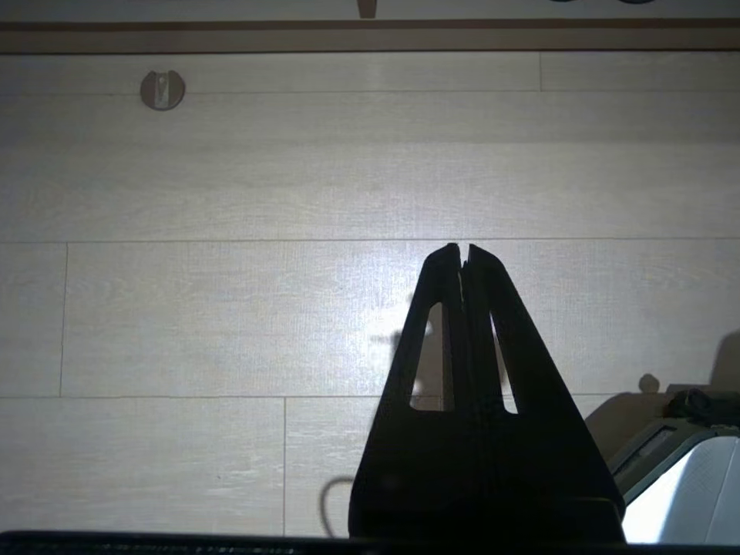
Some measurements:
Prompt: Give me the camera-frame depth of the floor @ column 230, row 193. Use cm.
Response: 67.2 cm

